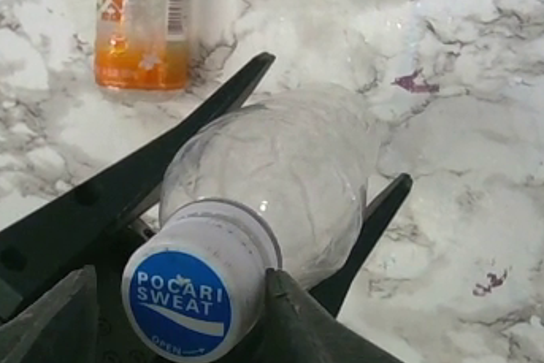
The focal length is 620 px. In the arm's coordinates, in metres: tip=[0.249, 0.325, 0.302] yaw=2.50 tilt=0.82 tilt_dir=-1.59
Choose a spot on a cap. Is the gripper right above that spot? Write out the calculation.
Cap: pixel (192, 282)
Spot straight below the gripper: (178, 288)
Offset right in the picture ≈ 0.013 m
Offset up in the picture ≈ 0.008 m
Picture right, in the arm's axes = (cos(yaw), sin(yaw)) = (cos(2.50), sin(2.50)) = (-0.801, 0.598)
Picture up, in the arm's axes = (-sin(yaw), cos(yaw)) = (-0.598, -0.801)
Move = offset right * picture right + offset up * picture up = 0.013 * (-0.801, 0.598) + 0.008 * (-0.598, -0.801) = (-0.015, 0.001) m
New position = tip + move = (0.249, 0.325) + (-0.015, 0.001) = (0.234, 0.326) m
Distance to move = sqrt((-0.015)^2 + 0.001^2) = 0.015 m
Lined up (within 0.02 m)? 0.015 < 0.02, so yes
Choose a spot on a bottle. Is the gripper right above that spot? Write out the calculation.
Bottle: pixel (267, 187)
Spot straight below the gripper: (178, 288)
Offset right in the picture ≈ 0.009 m
Offset up in the picture ≈ 0.021 m
Picture right, in the arm's axes = (cos(yaw), sin(yaw)) = (cos(2.50), sin(2.50)) = (-0.801, 0.598)
Picture up, in the arm's axes = (-sin(yaw), cos(yaw)) = (-0.598, -0.801)
Move = offset right * picture right + offset up * picture up = 0.009 * (-0.801, 0.598) + 0.021 * (-0.598, -0.801) = (-0.020, -0.011) m
New position = tip + move = (0.249, 0.325) + (-0.020, -0.011) = (0.229, 0.314) m
Distance to move = sqrt((-0.020)^2 + (-0.011)^2) = 0.023 m
Lined up (within 0.02 m)? 0.023 >= 0.02, so no
